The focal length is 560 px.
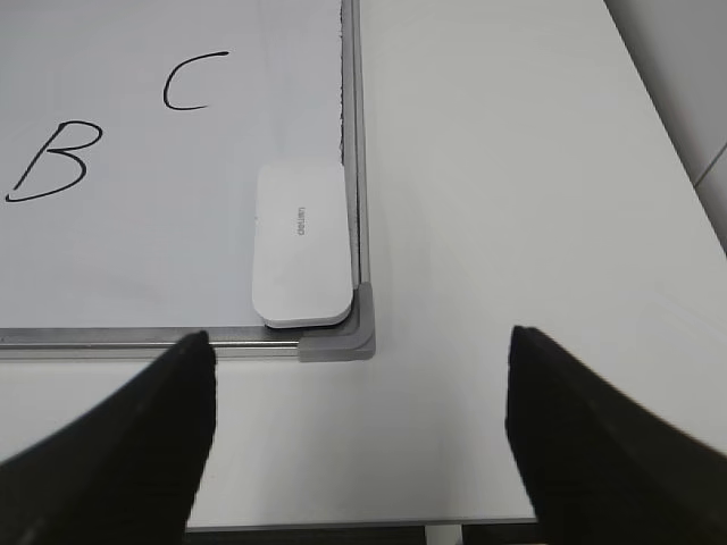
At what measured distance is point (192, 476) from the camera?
105 mm

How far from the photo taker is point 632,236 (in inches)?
16.18

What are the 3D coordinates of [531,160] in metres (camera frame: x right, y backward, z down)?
(0.133, -0.452, -0.074)

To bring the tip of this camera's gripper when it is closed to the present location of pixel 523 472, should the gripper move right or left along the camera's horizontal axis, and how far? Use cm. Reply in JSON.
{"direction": "right", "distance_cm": 3.3}

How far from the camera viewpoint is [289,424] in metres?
0.325

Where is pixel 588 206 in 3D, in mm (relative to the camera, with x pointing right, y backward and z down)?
(170, -427, -35)

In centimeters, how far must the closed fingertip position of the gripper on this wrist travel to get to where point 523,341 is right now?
3.5

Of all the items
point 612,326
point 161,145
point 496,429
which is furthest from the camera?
point 161,145

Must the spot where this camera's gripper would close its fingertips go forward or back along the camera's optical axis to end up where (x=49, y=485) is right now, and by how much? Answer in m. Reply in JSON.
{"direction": "back", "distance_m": 0.054}

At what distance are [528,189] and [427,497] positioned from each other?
242 millimetres

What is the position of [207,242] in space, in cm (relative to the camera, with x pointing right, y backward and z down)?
(-11.0, -38.8, -0.7)

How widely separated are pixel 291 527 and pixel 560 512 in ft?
0.768

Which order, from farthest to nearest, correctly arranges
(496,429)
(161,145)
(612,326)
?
(161,145) > (612,326) > (496,429)

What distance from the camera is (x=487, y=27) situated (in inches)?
21.69

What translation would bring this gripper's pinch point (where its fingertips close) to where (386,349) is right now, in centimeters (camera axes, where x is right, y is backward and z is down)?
(1.4, -23.2, 3.6)

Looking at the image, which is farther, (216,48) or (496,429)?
(216,48)

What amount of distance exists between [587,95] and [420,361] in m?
0.303

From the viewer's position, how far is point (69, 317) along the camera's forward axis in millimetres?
351

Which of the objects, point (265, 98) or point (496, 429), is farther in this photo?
point (265, 98)

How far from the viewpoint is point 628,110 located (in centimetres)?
49.0

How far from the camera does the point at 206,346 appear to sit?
0.111 m

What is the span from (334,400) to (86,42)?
1.313ft

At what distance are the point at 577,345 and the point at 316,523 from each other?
0.632 feet

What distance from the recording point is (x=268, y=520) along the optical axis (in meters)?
0.296

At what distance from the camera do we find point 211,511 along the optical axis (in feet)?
0.974

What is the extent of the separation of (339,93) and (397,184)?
0.353 feet
